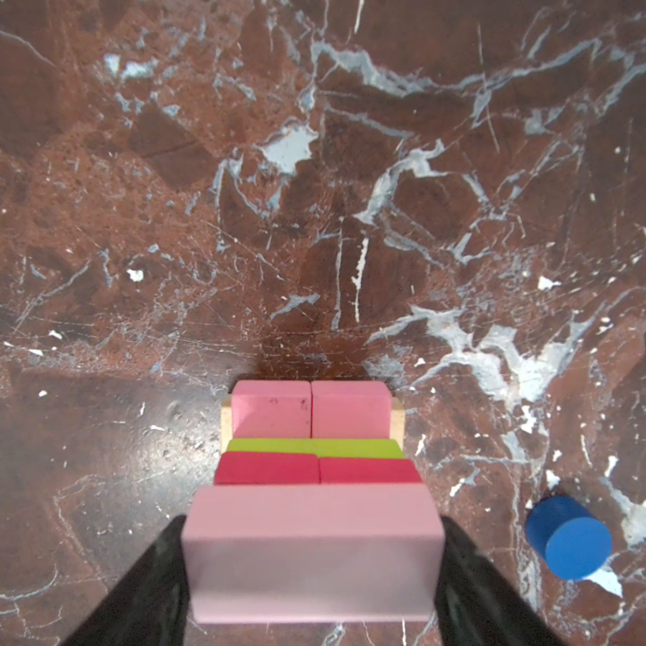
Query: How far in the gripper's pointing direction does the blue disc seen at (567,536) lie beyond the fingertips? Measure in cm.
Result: 4.1 cm
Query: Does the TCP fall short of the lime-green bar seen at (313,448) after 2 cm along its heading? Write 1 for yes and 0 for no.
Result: 1
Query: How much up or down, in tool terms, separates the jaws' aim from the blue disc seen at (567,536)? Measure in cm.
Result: down: 6.2 cm
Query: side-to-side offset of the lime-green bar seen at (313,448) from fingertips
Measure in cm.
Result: right: 0.3 cm
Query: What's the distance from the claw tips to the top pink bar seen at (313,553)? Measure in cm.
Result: 1.0 cm
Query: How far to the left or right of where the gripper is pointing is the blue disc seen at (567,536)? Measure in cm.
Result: right: 11.6 cm
